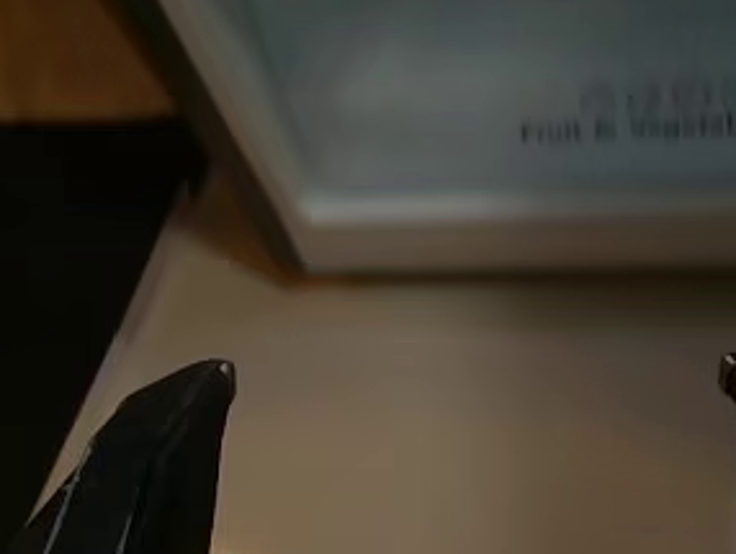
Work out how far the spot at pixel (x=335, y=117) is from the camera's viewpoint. I'd say 63.6 centimetres.
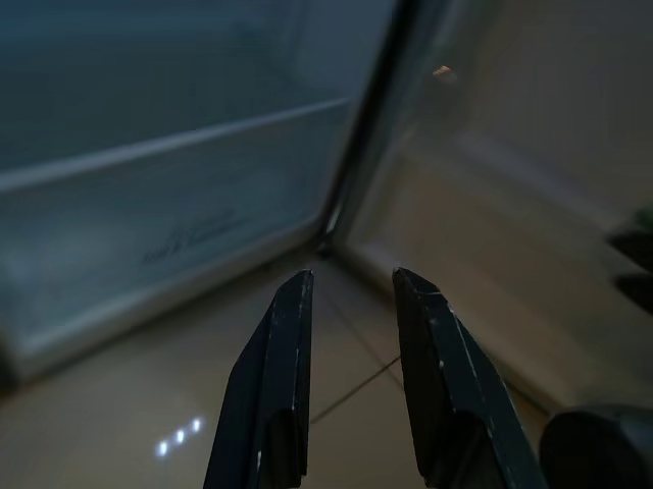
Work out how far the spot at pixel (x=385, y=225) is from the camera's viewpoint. I'd say 67.3 centimetres.
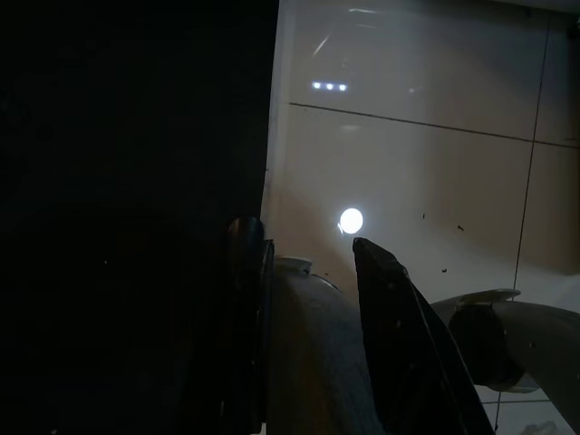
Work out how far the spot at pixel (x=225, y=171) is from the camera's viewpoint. I'd say 65.0 centimetres.
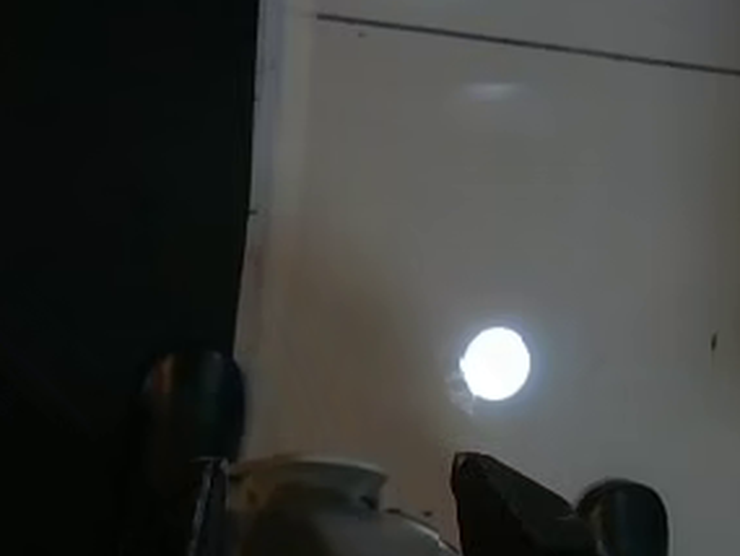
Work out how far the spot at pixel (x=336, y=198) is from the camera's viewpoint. I'd say 68.1 centimetres.
